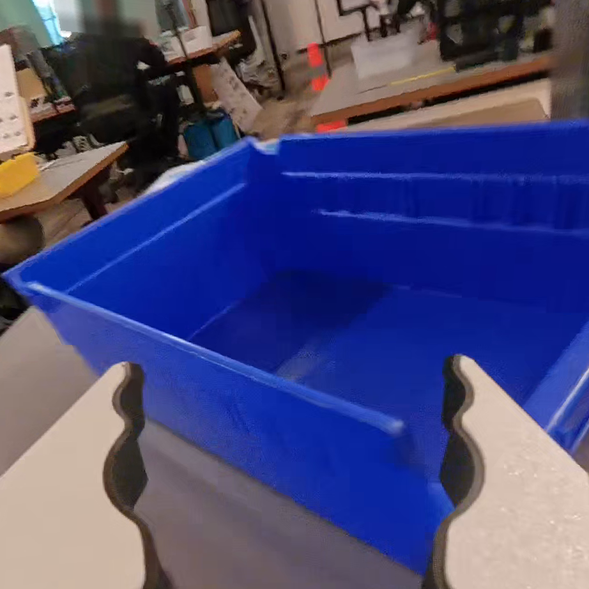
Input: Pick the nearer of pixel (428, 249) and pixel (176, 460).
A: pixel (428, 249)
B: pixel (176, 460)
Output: B: pixel (176, 460)
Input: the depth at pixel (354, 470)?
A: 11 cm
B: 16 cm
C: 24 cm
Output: B: 16 cm
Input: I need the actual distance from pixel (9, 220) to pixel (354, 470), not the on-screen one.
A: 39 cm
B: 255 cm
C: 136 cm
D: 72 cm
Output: B: 255 cm
